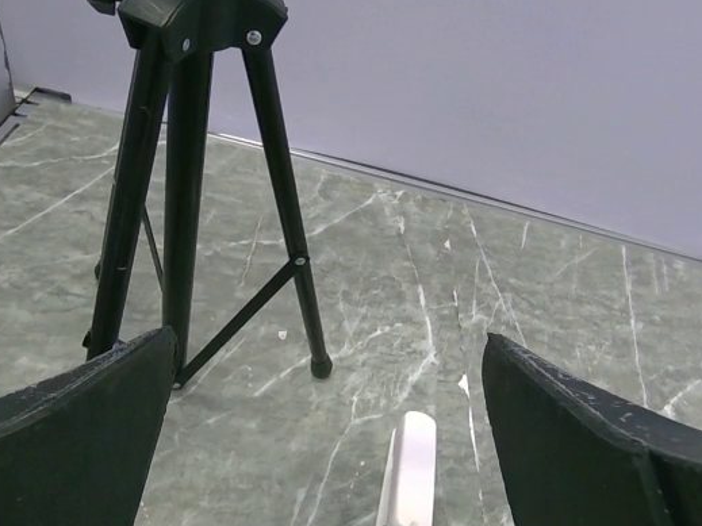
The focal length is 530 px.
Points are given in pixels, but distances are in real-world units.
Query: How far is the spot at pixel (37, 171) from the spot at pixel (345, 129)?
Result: around 36.1cm
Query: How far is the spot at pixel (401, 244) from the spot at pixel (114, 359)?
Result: around 51.5cm
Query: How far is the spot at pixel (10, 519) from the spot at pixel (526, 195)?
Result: around 74.6cm
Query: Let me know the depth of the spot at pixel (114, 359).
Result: around 11.6cm
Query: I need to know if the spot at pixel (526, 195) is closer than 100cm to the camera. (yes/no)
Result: yes
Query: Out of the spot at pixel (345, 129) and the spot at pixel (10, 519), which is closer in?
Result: the spot at pixel (10, 519)
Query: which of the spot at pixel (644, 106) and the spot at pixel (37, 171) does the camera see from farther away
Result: the spot at pixel (644, 106)
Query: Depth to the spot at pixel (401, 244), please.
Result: around 61.7cm
